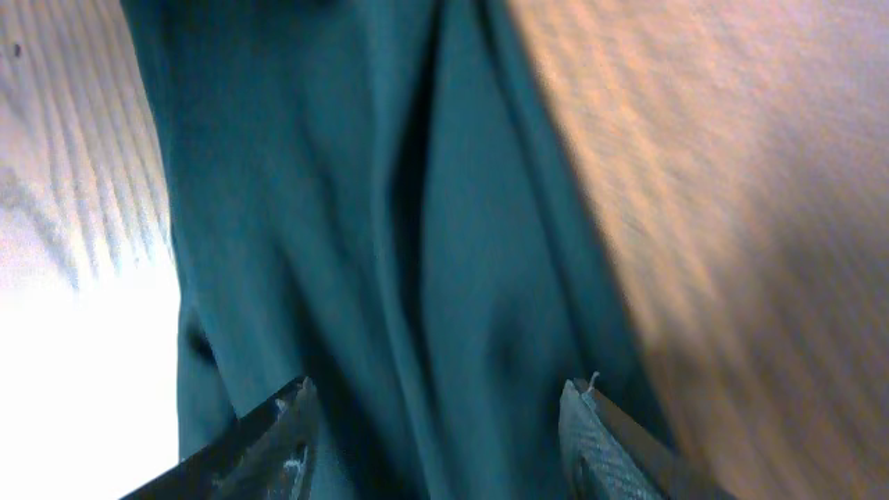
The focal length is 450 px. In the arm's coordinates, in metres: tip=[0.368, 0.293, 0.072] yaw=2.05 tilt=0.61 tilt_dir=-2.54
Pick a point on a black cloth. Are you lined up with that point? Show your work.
Black cloth: at (393, 264)
Spot straight below the gripper: (457, 378)
Offset right in the picture ≈ -0.024 m
Offset up in the picture ≈ 0.043 m
Picture right, in the arm's axes = (cos(yaw), sin(yaw)) = (cos(2.05), sin(2.05)) = (-0.461, 0.887)
Picture up, in the arm's axes = (-sin(yaw), cos(yaw)) = (-0.887, -0.461)
Move = offset right · picture right + offset up · picture up = -0.024 · (-0.461, 0.887) + 0.043 · (-0.887, -0.461) = (-0.027, -0.041) m
New position = tip + move = (0.368, 0.293) + (-0.027, -0.041) = (0.341, 0.252) m
Length of the move = √((-0.027)² + (-0.041)²) = 0.049 m
Lined up (within 0.02 m)? 0.049 ≥ 0.02, so no
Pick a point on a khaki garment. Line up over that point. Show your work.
Khaki garment: at (717, 97)
Spot straight below the gripper: (457, 378)
Offset right in the picture ≈ 0.102 m
Offset up in the picture ≈ 0.108 m
Picture right, in the arm's axes = (cos(yaw), sin(yaw)) = (cos(2.05), sin(2.05)) = (-0.461, 0.887)
Picture up, in the arm's axes = (-sin(yaw), cos(yaw)) = (-0.887, -0.461)
Move = offset right · picture right + offset up · picture up = 0.102 · (-0.461, 0.887) + 0.108 · (-0.887, -0.461) = (-0.143, 0.041) m
New position = tip + move = (0.368, 0.293) + (-0.143, 0.041) = (0.225, 0.334) m
Length of the move = √((-0.143)² + 0.041²) = 0.149 m
Lined up already (within 0.02 m)? 0.149 ≥ 0.02, so no
